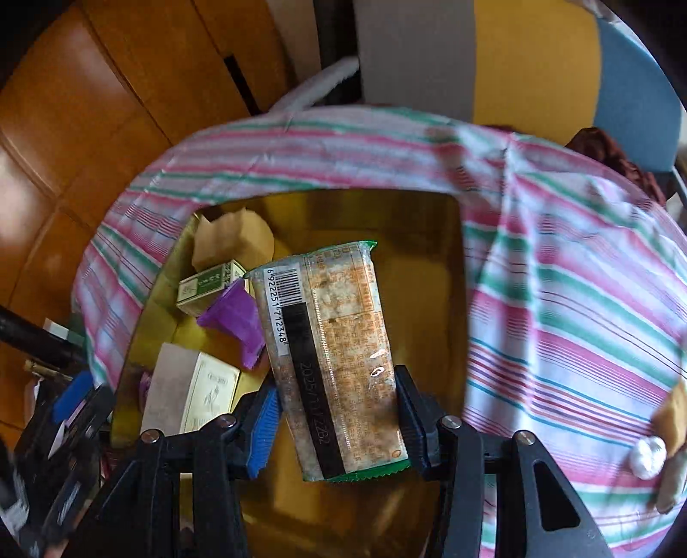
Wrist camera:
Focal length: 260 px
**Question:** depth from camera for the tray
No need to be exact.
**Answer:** 22 cm

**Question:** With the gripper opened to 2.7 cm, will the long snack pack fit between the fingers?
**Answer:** No

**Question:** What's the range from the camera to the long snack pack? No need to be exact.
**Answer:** 10 cm

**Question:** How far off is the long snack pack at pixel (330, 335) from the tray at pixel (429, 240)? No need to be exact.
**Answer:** 16 cm

